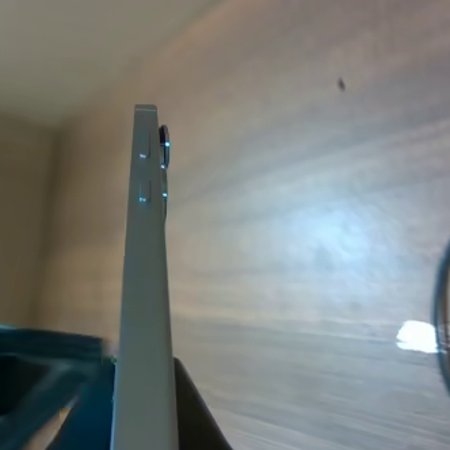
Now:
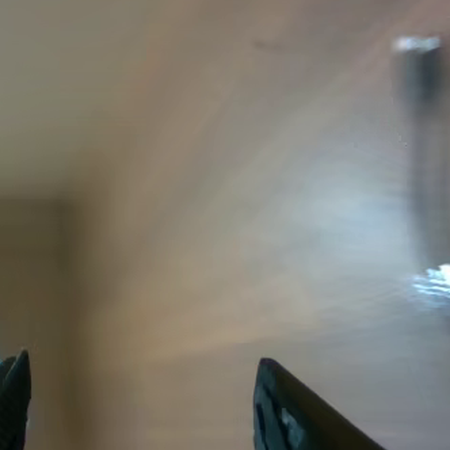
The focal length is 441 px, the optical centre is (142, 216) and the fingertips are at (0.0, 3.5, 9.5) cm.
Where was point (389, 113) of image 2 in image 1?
[428, 189]
